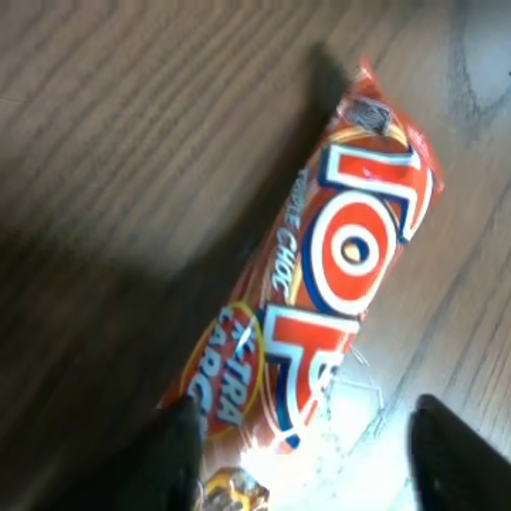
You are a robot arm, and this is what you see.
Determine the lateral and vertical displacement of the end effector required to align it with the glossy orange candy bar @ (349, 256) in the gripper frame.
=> 1.3 cm to the right / 2.1 cm up
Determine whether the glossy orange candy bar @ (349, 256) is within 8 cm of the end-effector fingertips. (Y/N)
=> Y
